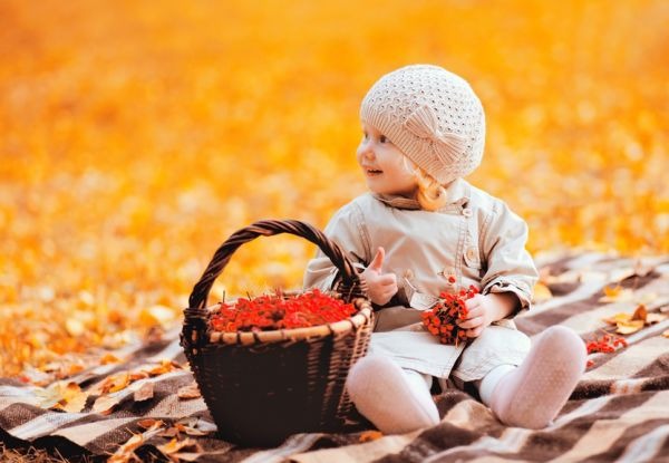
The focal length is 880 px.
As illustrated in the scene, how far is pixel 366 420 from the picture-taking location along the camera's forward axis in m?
2.60

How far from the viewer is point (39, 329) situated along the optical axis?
13.8ft

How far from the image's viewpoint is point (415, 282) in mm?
2797

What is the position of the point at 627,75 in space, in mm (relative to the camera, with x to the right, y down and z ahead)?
(3087, -1646, 9273)

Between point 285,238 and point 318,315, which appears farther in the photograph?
point 285,238

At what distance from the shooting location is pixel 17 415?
2.86 metres

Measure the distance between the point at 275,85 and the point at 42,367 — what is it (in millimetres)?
6820

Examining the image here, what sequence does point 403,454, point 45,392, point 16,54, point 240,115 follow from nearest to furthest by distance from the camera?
point 403,454 < point 45,392 < point 240,115 < point 16,54

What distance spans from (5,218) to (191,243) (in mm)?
1580

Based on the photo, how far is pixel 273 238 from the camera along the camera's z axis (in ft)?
19.9

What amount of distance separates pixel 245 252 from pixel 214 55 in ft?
21.8

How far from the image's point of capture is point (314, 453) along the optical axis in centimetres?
224

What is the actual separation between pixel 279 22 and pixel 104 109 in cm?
428

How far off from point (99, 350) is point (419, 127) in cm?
207

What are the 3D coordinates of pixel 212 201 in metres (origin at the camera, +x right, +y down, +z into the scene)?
(-0.96, -0.24, 6.93)

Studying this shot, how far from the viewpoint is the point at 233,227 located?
623 centimetres

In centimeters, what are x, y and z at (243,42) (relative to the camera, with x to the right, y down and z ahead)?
(-126, -262, 1221)

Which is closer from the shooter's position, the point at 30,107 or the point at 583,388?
the point at 583,388

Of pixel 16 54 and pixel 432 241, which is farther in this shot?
pixel 16 54

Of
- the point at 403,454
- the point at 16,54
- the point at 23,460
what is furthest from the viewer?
the point at 16,54

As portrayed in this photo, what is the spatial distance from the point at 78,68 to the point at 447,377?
9218mm

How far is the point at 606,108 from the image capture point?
822 cm

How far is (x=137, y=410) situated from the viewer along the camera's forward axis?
2.98 metres
